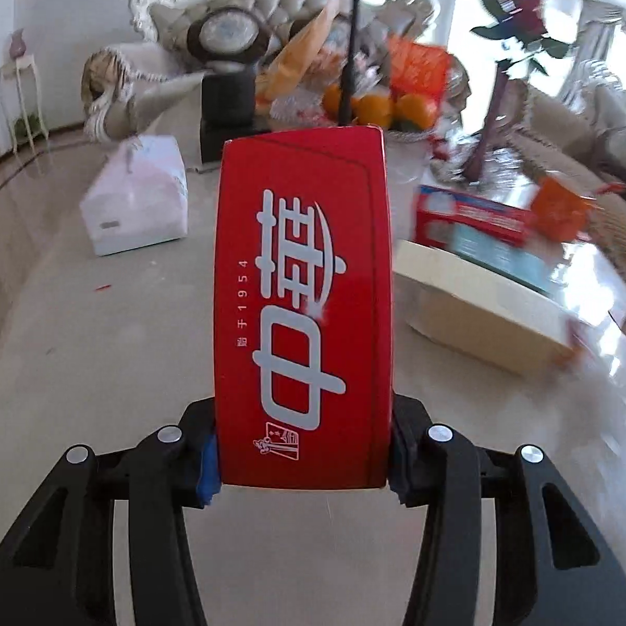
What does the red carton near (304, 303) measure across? 4.7 cm or so.
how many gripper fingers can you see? two
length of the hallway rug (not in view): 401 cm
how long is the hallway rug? 401 cm
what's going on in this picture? a black two-fingered gripper is holding up a red box with white chinese characters over a shiny table, with other boxes, some fruit and ornate sofas behind it.
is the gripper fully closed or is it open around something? open, around a box
